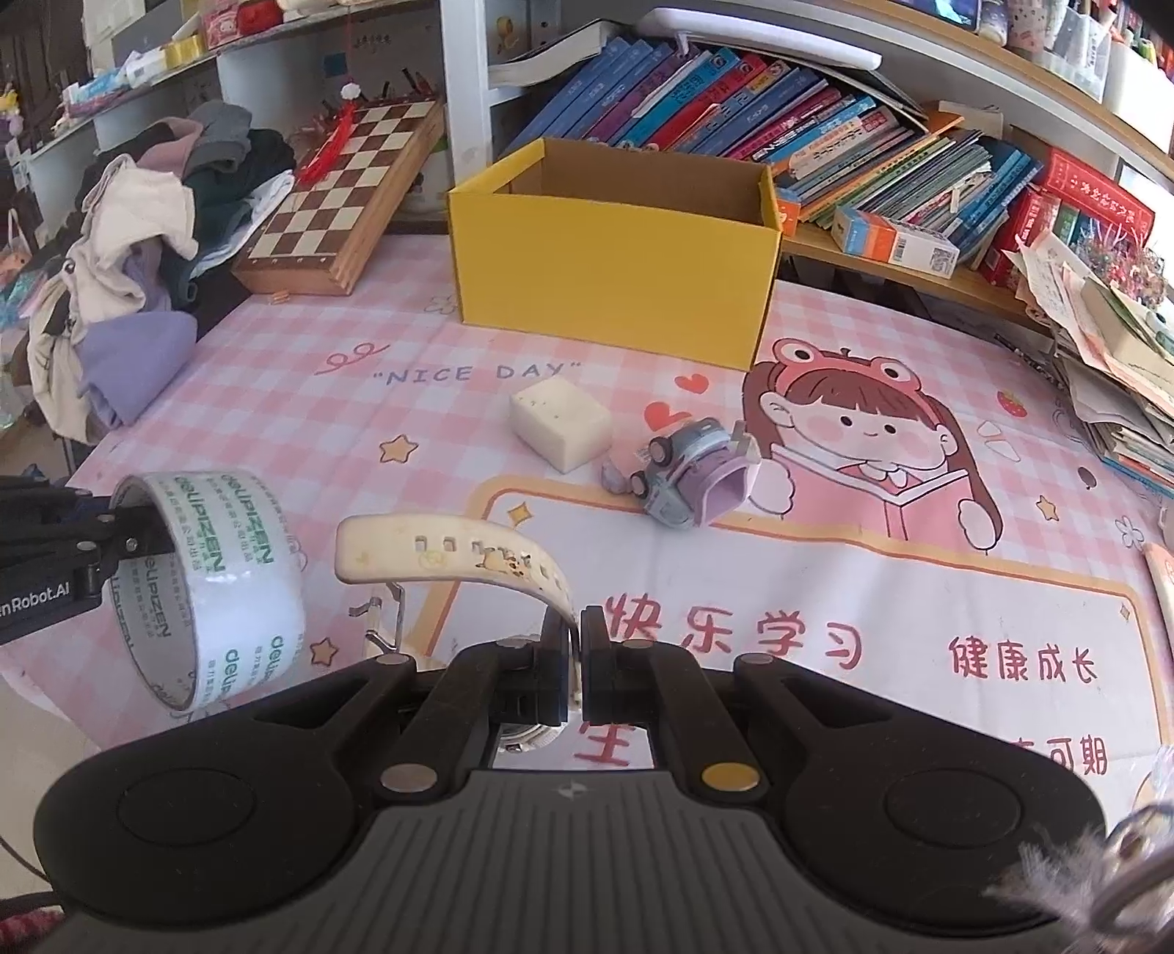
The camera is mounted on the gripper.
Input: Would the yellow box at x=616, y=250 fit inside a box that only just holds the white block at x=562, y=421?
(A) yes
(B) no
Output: B
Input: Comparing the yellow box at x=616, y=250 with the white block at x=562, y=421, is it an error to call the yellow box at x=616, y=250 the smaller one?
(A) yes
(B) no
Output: A
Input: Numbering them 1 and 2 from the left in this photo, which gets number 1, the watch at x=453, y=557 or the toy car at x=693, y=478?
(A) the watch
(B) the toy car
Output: A
